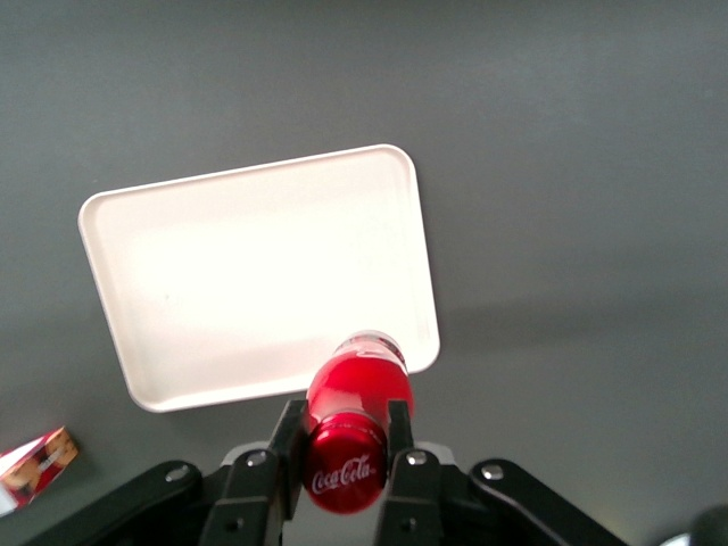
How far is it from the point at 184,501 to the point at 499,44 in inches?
20.05

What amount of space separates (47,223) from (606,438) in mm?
725

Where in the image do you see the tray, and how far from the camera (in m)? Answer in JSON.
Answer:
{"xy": [250, 267], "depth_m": 0.509}

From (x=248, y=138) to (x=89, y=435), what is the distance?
420 millimetres

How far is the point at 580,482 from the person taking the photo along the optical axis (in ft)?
1.861

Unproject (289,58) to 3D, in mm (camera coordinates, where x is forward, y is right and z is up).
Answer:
(469, -86, 232)

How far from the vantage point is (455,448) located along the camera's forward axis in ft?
1.824

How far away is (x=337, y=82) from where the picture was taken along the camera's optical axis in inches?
18.65

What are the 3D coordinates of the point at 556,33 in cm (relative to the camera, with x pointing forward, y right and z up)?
(46.8, 20.2, 25.9)

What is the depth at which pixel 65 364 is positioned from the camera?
0.527m

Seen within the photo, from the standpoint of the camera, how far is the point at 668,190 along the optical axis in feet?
1.630

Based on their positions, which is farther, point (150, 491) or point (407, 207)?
point (407, 207)

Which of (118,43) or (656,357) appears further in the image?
(656,357)

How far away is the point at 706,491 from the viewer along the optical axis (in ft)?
1.870

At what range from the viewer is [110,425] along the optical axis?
0.544m

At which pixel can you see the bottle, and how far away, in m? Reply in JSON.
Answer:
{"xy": [355, 427], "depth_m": 0.138}

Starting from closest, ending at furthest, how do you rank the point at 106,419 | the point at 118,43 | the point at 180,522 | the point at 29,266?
the point at 180,522 → the point at 118,43 → the point at 29,266 → the point at 106,419

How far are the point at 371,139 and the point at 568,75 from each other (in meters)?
0.226

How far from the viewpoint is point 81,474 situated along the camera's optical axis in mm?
556
